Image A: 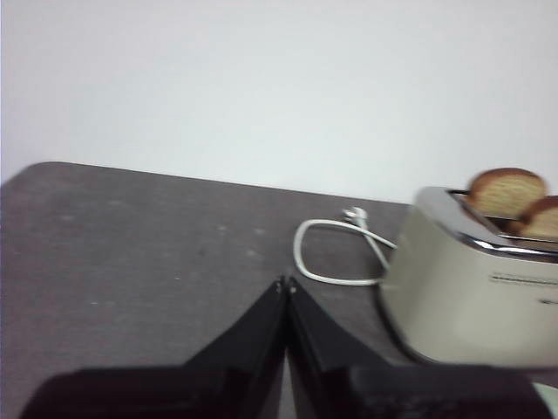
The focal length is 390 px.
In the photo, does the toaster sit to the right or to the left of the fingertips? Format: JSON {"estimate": "right"}
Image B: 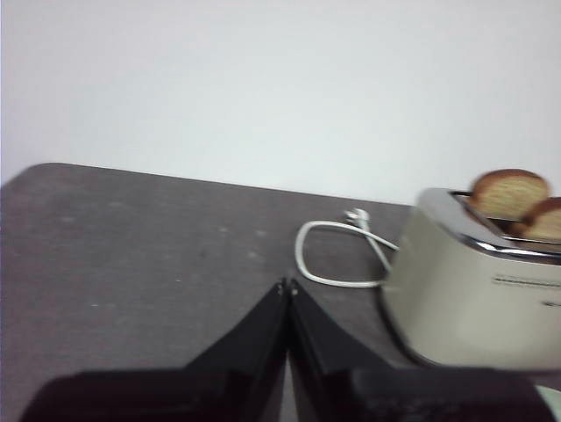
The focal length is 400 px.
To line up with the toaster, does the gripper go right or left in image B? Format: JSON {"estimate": "right"}
